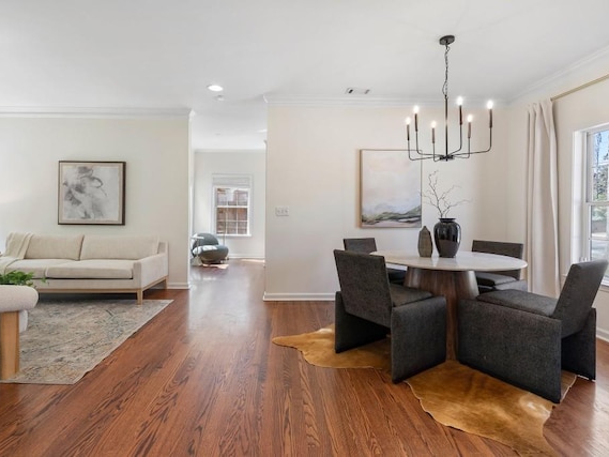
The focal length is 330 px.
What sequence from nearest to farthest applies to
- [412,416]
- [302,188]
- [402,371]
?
1. [412,416]
2. [402,371]
3. [302,188]

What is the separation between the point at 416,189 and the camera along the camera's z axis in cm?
431

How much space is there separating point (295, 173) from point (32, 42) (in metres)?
2.85

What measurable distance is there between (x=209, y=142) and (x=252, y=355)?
569 cm

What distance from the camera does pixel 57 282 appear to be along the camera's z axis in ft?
12.3

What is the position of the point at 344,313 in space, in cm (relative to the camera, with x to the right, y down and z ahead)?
(30, 66, 257)

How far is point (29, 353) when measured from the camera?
2.39m

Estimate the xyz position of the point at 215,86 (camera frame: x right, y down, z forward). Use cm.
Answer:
(-105, -167, 380)

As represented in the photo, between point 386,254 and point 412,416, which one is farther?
point 386,254

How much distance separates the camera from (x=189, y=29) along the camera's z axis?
263 cm

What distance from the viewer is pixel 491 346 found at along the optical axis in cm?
221

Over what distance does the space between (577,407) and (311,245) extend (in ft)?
9.35

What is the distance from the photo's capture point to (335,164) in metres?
4.26

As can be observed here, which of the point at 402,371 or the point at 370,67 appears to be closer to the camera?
the point at 402,371

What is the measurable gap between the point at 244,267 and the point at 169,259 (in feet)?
7.73

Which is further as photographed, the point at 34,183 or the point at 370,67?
the point at 34,183

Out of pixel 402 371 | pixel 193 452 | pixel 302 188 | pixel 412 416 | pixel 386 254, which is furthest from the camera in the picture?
pixel 302 188

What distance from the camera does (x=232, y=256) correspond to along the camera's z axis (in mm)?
8209

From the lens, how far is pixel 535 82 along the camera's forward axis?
12.4 feet

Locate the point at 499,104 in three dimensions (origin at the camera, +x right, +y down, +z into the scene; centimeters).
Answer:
(251, -160, 437)

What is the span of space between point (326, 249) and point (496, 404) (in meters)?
2.59

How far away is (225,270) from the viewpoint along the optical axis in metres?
6.59

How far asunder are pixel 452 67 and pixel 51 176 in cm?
539
